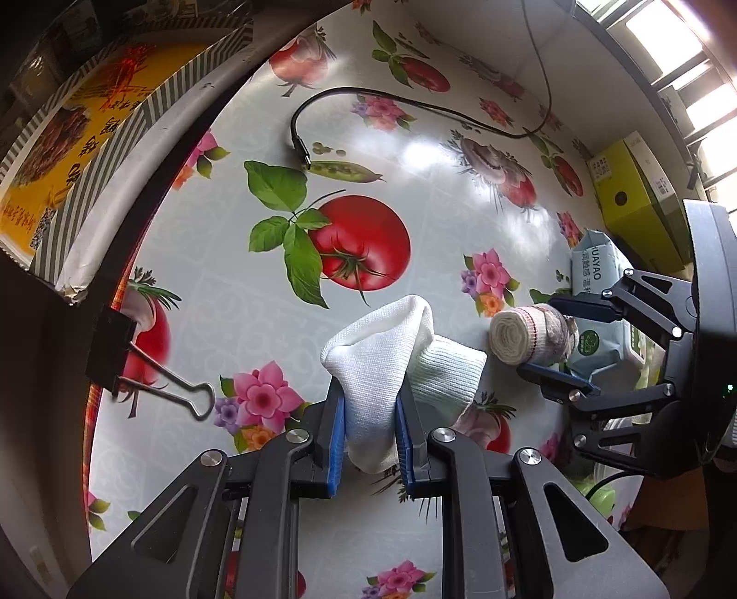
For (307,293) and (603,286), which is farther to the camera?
(603,286)

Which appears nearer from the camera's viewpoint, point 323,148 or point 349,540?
point 349,540

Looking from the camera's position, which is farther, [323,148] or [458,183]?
[458,183]

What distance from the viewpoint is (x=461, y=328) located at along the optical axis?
19.1 centimetres

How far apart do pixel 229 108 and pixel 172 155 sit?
0.074 meters

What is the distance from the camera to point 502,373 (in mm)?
194

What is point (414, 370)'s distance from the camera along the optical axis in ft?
0.399

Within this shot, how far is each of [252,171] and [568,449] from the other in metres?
0.358

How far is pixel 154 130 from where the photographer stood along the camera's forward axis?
0.154 m

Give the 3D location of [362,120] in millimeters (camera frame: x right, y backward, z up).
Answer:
(-4, -201, 159)

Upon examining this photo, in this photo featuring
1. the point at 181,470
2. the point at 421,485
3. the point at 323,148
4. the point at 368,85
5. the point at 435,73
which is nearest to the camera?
the point at 421,485

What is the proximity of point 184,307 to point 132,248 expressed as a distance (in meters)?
0.060

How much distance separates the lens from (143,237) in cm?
13.5

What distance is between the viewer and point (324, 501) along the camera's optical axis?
0.144 metres

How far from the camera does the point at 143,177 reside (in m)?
0.154

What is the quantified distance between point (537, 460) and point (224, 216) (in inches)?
7.72

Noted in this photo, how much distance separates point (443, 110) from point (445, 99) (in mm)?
31

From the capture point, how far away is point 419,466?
0.071m

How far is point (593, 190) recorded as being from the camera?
325 millimetres

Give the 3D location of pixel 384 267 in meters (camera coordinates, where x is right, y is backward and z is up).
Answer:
(0.011, -0.182, 0.027)

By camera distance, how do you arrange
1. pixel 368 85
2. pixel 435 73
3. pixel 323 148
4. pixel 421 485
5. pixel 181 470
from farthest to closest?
pixel 435 73 → pixel 368 85 → pixel 323 148 → pixel 181 470 → pixel 421 485

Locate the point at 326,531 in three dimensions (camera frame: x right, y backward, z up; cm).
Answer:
(-2.6, -13.9, -14.2)

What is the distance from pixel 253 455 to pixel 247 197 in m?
0.153
